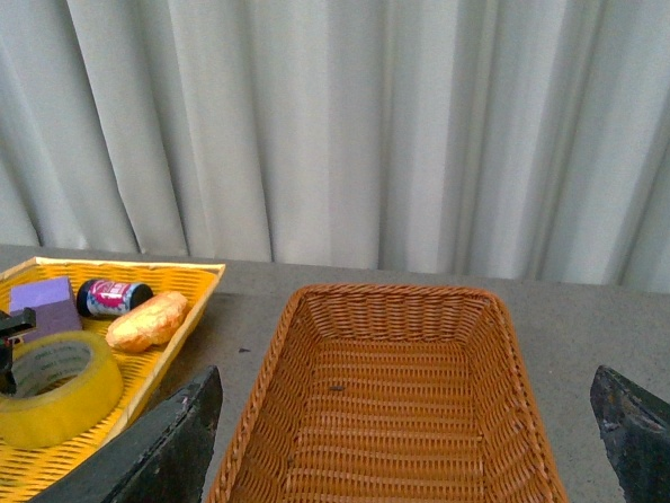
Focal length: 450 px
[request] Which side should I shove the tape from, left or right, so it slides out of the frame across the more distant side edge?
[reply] Left.
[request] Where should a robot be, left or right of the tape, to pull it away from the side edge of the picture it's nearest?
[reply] Right.
